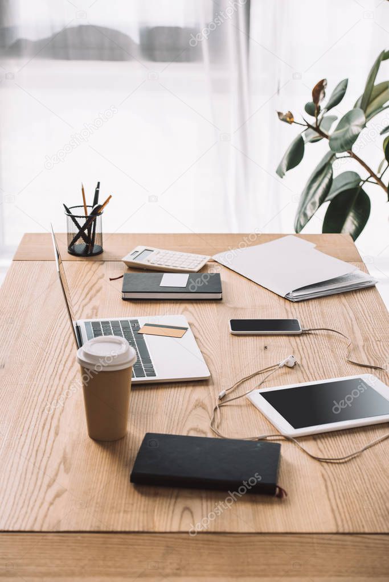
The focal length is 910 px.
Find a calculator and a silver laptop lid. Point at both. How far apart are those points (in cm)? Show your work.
Calculator: pixel (164, 260), depth ≈ 202.6 cm
Silver laptop lid: pixel (64, 287), depth ≈ 137.2 cm
Gap across the image ≈ 14.4 cm
Depth gap = 202.6 − 137.2 = 65.4 cm
Straight-line distance = √(gap across the image² + depth gap²) = √(14.4² + 65.4²) = 67.0 cm
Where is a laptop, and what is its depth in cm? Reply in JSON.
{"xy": [146, 346], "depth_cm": 161.7}
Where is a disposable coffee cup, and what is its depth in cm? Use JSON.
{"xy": [106, 384], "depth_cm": 133.5}
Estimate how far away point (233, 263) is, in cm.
204.3
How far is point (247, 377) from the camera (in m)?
1.542
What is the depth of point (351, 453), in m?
1.357
